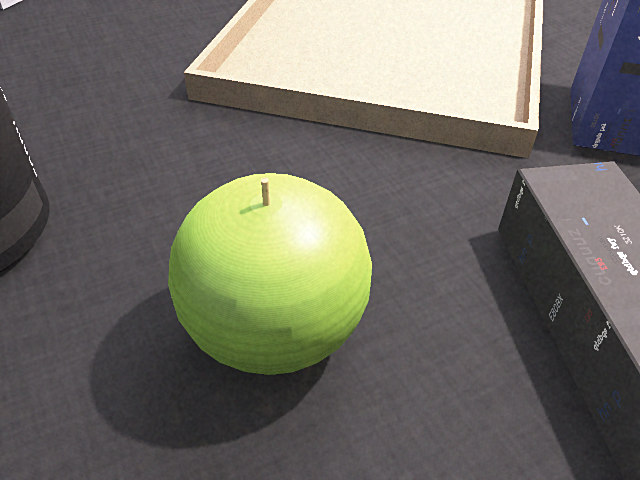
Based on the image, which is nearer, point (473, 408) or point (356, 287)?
point (356, 287)

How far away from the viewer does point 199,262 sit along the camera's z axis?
18.8 centimetres

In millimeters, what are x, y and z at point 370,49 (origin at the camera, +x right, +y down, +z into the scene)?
(36, -134, 408)

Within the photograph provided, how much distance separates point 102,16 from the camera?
0.446 metres

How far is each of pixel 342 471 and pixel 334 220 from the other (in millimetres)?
87

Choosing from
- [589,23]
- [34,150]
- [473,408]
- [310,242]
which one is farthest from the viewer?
[589,23]

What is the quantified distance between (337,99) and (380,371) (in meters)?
0.171

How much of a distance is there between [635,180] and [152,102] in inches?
11.23

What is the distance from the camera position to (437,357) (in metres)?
0.233

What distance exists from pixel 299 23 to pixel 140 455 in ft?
1.102

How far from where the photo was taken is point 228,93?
35.3 centimetres

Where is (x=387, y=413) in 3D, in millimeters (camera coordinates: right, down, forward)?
(25, 65, 216)

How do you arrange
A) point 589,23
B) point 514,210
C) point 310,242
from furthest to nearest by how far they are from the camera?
point 589,23 → point 514,210 → point 310,242

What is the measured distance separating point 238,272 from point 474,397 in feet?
0.346

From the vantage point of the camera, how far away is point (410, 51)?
40.6cm

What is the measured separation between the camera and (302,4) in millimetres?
458

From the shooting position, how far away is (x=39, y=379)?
22.4 cm

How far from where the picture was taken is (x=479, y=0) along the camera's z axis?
0.468 m

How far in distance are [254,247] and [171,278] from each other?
0.037 m

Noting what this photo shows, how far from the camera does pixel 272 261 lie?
182mm

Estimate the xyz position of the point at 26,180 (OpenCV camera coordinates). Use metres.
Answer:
(-0.130, -0.026, 0.256)

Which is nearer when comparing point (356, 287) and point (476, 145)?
point (356, 287)
